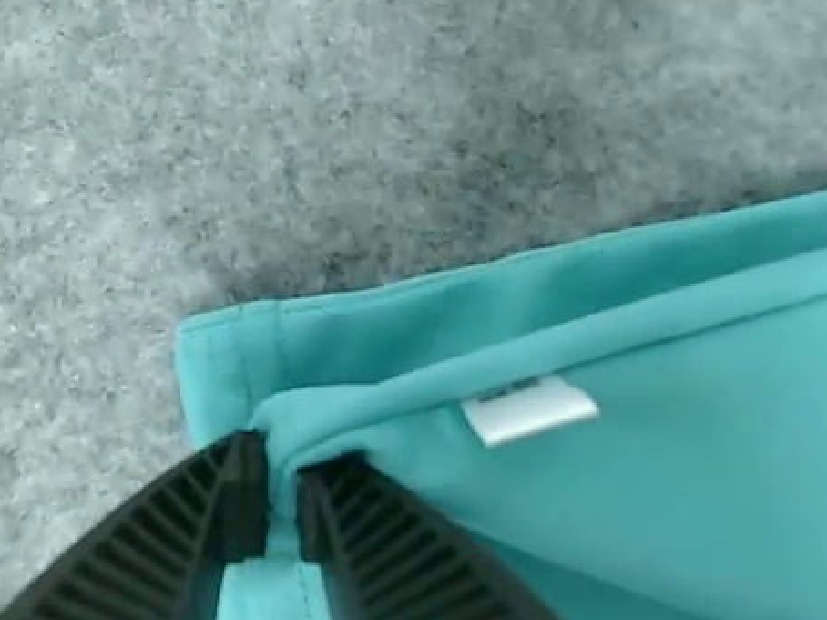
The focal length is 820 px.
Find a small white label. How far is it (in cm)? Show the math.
Pixel: (529, 411)
Opposite edges: (470, 426), (585, 392)
Apparent span = √((585 − 470)² + (426 − 392)²) = 120 px
True span ≈ 1.8 cm
Distance from the camera = focal length × true span ÷ apparent span = 820 × 1.8 ÷ 120 = 12.3 cm
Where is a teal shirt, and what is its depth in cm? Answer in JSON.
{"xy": [618, 480], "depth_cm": 12.7}
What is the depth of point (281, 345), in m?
0.134
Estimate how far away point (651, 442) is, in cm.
12.6
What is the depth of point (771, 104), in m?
0.135
